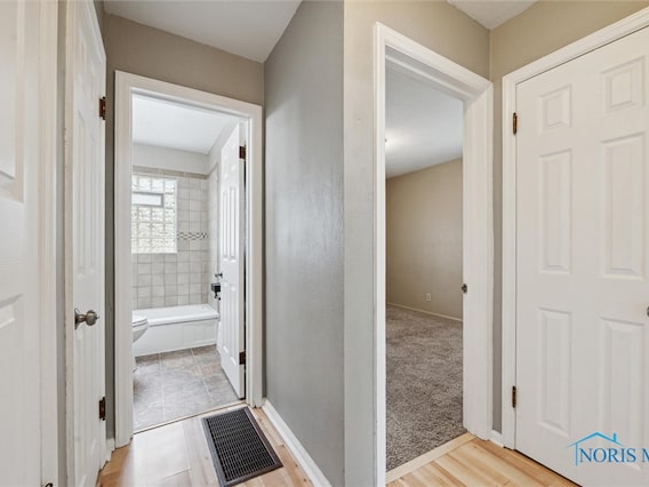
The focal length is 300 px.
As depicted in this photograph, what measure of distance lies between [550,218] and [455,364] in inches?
76.2

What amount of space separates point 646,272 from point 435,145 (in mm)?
3303

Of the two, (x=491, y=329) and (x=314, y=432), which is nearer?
(x=314, y=432)

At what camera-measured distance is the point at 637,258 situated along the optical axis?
1.24 m

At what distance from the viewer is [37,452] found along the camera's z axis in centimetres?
78

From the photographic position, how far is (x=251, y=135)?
6.95 feet

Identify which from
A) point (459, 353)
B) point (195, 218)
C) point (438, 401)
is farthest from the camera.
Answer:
point (195, 218)

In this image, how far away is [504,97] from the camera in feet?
5.55

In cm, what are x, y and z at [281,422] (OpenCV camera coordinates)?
(-27, 111, 185)

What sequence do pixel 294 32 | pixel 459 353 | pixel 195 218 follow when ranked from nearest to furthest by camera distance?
pixel 294 32
pixel 459 353
pixel 195 218

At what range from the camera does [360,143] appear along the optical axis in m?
1.30

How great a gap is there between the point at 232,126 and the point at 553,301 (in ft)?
10.4

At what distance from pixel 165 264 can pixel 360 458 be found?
12.9 feet

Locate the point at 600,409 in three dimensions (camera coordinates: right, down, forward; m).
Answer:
(1.27, 0.77, 1.34)

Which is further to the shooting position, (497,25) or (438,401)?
(438,401)

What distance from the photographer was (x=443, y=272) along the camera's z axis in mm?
5007

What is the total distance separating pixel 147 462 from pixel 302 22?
2523 millimetres

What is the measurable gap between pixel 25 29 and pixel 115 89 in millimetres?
1136

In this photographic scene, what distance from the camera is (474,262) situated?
5.87ft

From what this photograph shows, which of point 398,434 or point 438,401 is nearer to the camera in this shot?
point 398,434

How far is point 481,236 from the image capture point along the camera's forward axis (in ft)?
5.79

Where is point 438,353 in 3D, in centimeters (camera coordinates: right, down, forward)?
(125, 121, 321)

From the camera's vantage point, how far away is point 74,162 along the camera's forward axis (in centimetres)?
106
